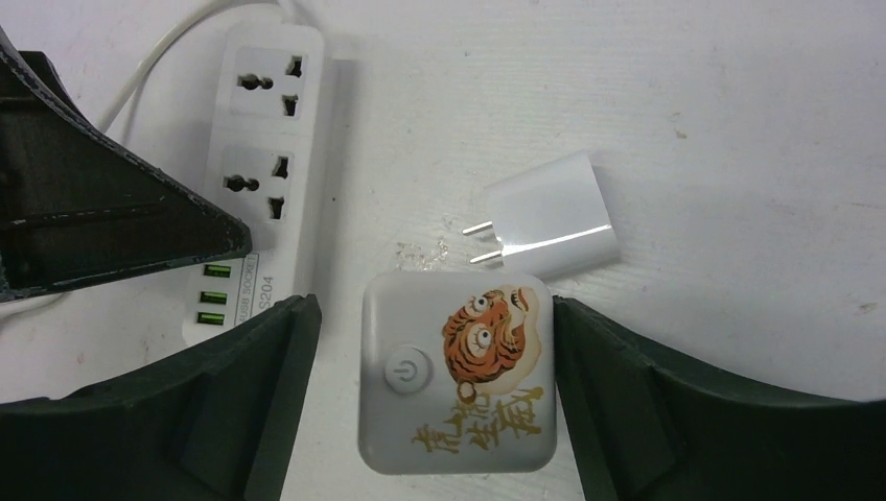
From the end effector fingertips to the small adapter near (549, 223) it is six centimetres.
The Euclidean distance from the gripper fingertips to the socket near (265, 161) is twelve centimetres.
